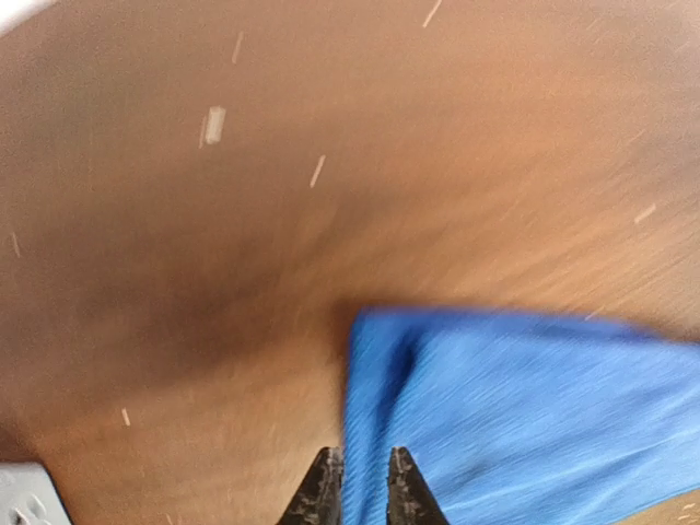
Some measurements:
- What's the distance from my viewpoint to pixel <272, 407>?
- Its depth is about 14.6cm.
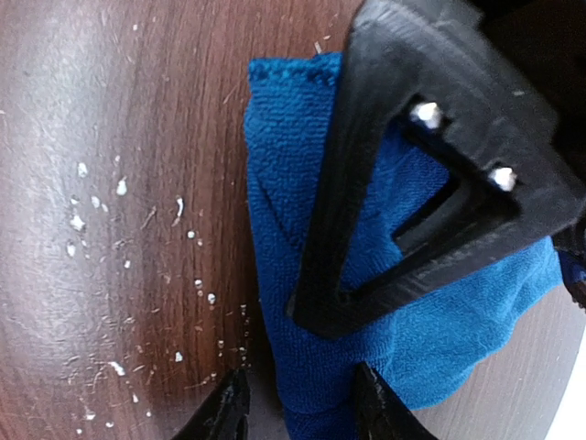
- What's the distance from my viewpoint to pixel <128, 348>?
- Its depth is about 8.2cm.
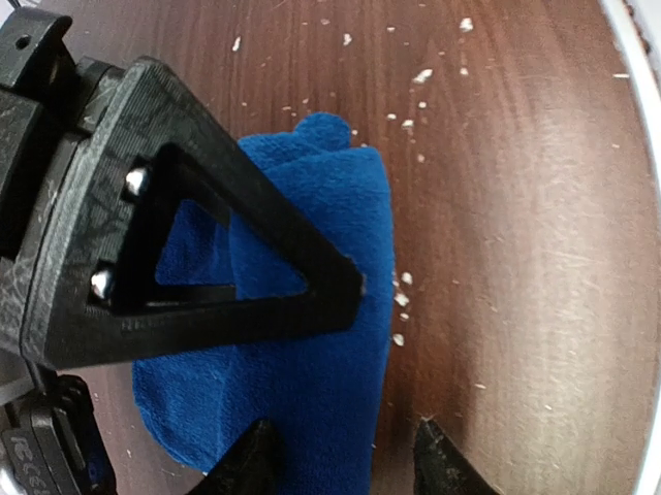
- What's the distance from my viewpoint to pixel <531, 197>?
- Its depth is about 11.0cm.
